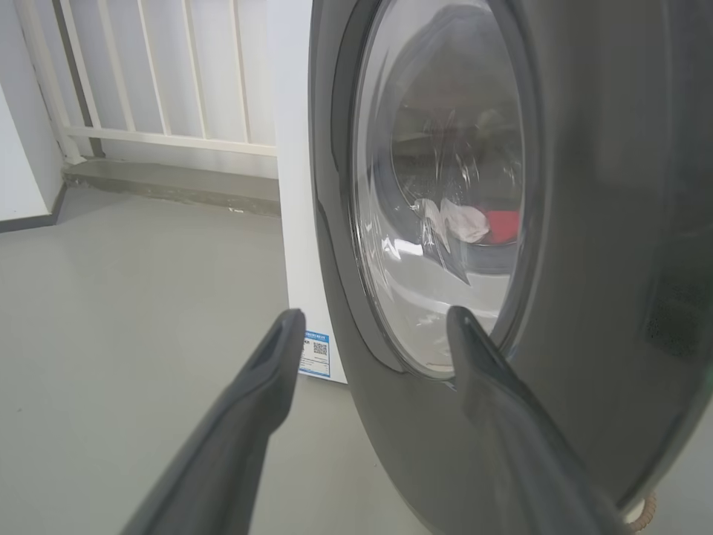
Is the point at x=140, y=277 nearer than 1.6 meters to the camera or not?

yep

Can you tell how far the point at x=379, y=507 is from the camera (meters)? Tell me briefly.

About 0.53 meters.

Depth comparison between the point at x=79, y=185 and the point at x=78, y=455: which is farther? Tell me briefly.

Farther: the point at x=79, y=185

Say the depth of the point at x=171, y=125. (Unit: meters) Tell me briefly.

1.51 meters from the camera.

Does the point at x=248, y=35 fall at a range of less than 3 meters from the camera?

yep

